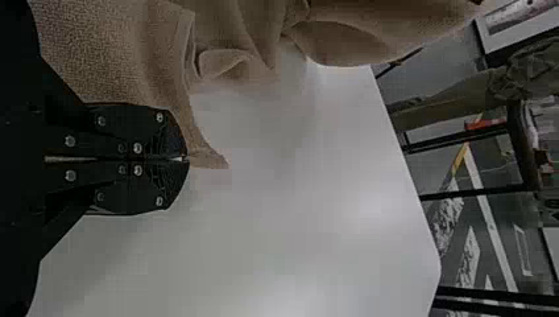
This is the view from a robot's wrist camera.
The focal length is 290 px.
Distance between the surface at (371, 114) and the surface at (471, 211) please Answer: ~170.3 in
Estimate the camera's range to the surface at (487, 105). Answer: ~64.0 in
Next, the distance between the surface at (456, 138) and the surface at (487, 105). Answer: ~13.8 in
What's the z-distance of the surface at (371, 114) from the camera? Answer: ~20.6 in
